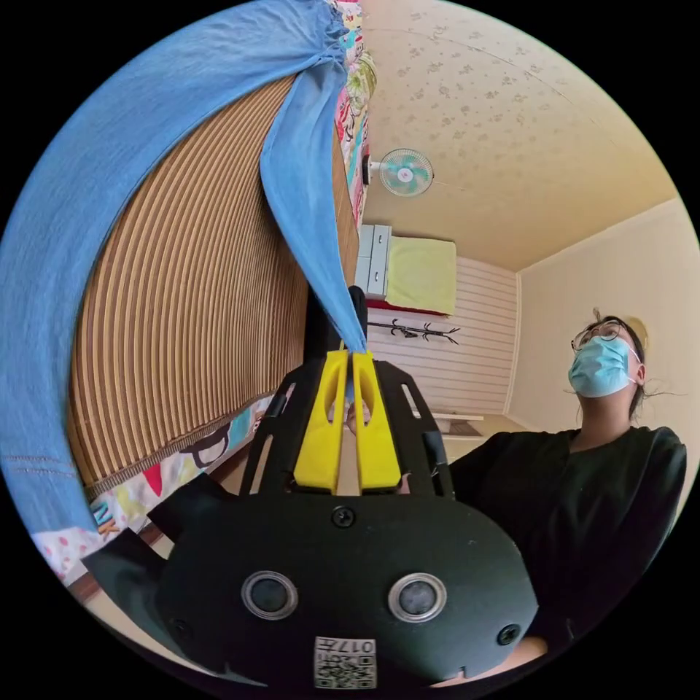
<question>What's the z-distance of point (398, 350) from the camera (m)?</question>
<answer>The depth is 2.61 meters.</answer>
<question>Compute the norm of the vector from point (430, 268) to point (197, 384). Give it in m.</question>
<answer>Around 2.53 meters, point to point.</answer>
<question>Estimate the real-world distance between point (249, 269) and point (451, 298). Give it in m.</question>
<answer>Around 2.45 meters, point to point.</answer>
